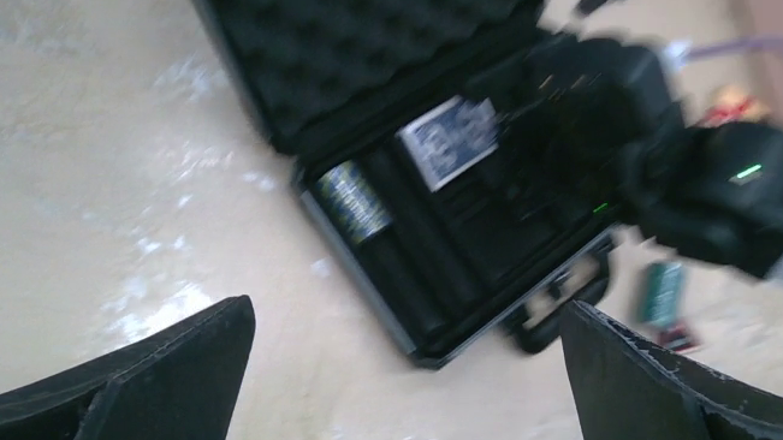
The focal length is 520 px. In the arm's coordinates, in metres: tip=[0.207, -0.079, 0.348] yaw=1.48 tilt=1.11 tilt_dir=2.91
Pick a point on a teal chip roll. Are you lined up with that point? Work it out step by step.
Teal chip roll: pixel (356, 208)
Spot straight below the gripper: (320, 339)
Gap right in the picture ≈ 0.021 m
Gap up in the picture ≈ 0.110 m
Picture right, in the arm's axes = (cos(yaw), sin(yaw)) = (cos(1.48), sin(1.48)) = (0.091, 0.996)
Picture up, in the arm's axes = (-sin(yaw), cos(yaw)) = (-0.996, 0.091)
Move = gap right × picture right + gap up × picture up = 0.021 × (0.091, 0.996) + 0.110 × (-0.996, 0.091) = (-0.108, 0.031) m
New position = tip + move = (0.207, -0.079) + (-0.108, 0.031) = (0.099, -0.048) m
Length of the move = √((-0.108)² + 0.031²) = 0.112 m
Lined up (within 0.02 m)? 0.112 ≥ 0.02, so no
